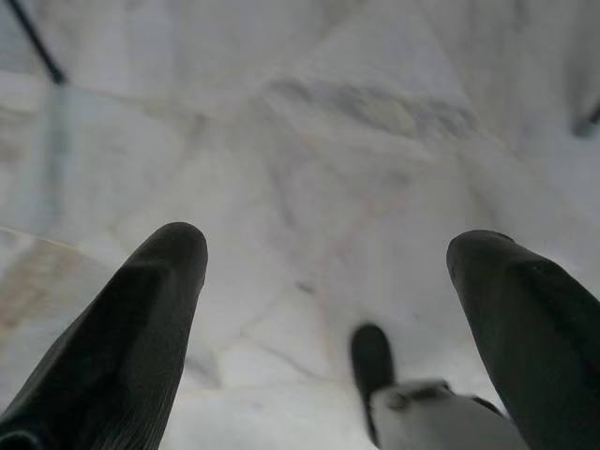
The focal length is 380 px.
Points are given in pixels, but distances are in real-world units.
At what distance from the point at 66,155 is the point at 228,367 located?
1.863 ft

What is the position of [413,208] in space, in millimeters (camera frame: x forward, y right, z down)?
(659, 192, -19)

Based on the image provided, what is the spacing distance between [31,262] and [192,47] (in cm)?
53.6

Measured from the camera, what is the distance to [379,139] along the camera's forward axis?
681mm

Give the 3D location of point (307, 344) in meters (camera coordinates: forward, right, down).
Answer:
(0.645, 0.009, 0.211)

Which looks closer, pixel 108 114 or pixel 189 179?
pixel 189 179

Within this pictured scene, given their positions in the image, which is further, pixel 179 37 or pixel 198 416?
pixel 179 37

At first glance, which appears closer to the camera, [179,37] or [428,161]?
[428,161]

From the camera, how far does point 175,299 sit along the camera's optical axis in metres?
0.076

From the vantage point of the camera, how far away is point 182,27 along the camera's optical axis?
81.9 cm

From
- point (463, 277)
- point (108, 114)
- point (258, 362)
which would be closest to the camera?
point (463, 277)

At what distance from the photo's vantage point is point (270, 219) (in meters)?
0.678

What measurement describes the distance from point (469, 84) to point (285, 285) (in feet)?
1.597

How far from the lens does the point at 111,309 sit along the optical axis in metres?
0.062

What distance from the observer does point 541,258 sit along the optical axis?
0.077 metres

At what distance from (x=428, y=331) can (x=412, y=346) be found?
37 millimetres

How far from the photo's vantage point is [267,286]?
664 mm

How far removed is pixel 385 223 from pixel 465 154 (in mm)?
186

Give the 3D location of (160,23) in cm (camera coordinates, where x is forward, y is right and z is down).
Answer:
(82.8, -30.8, -42.5)

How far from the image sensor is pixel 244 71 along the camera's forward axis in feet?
2.485

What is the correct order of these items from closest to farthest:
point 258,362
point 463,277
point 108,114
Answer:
point 463,277 < point 258,362 < point 108,114

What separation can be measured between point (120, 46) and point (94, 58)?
0.065 m

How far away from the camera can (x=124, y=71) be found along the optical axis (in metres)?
0.823
